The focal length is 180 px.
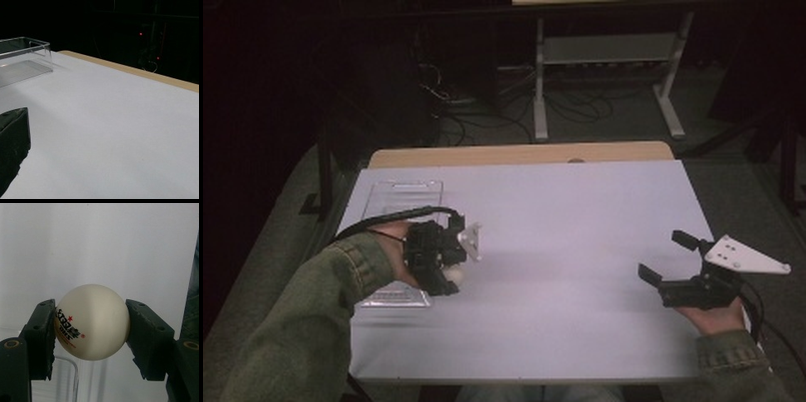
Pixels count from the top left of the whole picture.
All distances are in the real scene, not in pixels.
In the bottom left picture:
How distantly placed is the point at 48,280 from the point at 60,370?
0.13 meters

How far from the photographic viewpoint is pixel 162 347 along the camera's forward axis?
0.222 feet

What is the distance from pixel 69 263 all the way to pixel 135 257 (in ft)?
0.27

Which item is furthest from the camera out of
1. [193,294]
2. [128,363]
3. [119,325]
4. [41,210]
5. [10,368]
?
[193,294]

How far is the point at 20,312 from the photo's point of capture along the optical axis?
0.768 ft

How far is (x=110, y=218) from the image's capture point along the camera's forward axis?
21.8cm

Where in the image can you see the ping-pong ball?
[92, 322]

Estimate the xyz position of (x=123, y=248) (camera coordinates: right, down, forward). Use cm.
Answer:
(2.9, -6.6, 22.4)

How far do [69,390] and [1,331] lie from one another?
0.424ft

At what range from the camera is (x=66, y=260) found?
0.737 ft

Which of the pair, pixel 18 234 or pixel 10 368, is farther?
pixel 18 234

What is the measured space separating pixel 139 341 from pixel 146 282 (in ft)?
0.54

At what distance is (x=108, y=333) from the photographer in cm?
7.2

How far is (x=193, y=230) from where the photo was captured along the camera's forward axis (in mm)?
224

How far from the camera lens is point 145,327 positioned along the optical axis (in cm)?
7.4

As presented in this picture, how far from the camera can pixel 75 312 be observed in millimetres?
73

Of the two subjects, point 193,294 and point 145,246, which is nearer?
point 145,246

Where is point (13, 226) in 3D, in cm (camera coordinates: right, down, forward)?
(-11.1, -9.8, 21.6)
